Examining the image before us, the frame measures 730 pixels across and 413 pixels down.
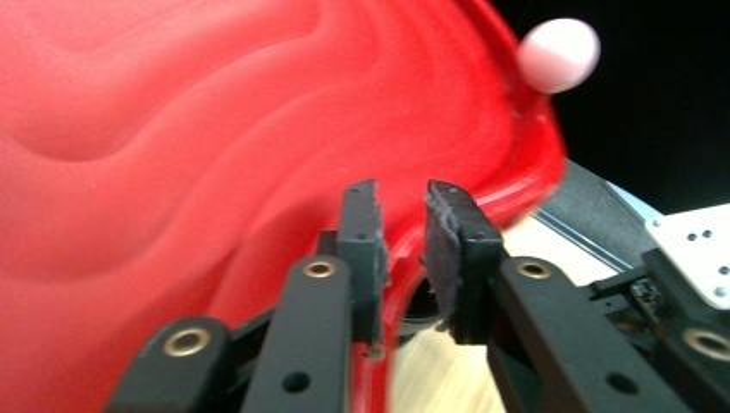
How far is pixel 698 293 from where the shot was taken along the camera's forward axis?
0.18 metres

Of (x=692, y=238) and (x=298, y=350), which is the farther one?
(x=692, y=238)

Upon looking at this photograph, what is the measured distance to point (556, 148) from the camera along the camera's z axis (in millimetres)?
170

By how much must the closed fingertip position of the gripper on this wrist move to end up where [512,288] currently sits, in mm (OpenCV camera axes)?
(17, 13, -44)

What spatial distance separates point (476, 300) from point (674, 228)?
179 millimetres

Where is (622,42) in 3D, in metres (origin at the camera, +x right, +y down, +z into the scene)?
(0.477, -0.306, 0.688)

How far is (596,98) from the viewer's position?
82.0 cm

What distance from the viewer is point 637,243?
1.28m

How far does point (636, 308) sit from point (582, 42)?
0.16m

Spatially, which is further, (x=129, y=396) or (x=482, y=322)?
(x=482, y=322)

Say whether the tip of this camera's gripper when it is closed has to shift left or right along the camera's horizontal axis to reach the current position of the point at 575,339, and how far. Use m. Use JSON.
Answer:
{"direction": "right", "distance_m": 0.022}

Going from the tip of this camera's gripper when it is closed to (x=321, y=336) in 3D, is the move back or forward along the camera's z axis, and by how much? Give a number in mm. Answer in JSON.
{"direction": "back", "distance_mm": 54}

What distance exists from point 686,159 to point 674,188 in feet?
0.29

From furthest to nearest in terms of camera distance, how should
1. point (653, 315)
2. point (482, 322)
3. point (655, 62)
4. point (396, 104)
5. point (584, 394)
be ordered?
point (655, 62)
point (653, 315)
point (396, 104)
point (482, 322)
point (584, 394)

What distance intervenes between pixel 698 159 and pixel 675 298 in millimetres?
823

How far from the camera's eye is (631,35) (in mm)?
671

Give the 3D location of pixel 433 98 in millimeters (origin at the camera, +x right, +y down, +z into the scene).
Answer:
(31, -49, 170)

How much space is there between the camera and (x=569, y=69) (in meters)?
0.16

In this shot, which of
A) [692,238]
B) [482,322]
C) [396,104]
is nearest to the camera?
[482,322]

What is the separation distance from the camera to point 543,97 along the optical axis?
18.3 cm

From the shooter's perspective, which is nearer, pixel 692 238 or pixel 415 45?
pixel 415 45

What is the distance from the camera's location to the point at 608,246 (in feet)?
4.10

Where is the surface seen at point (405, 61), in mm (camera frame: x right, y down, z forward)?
(18, -65, 167)

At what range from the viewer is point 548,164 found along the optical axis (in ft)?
0.53

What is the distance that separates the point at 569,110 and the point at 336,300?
975mm

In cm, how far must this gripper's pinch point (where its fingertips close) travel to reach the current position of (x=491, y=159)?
8.4

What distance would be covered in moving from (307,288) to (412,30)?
0.476 ft
